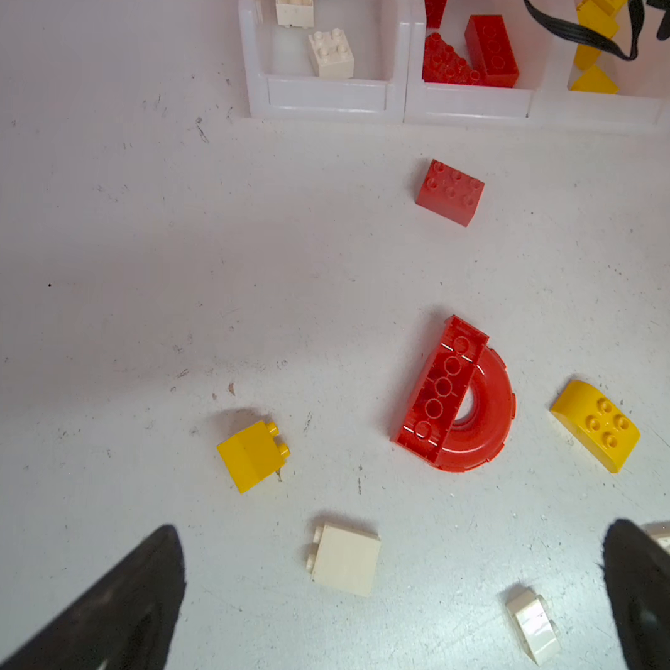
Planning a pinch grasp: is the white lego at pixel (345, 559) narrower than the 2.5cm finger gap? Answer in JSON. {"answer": false}
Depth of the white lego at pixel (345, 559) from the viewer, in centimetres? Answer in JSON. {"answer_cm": 26.7}
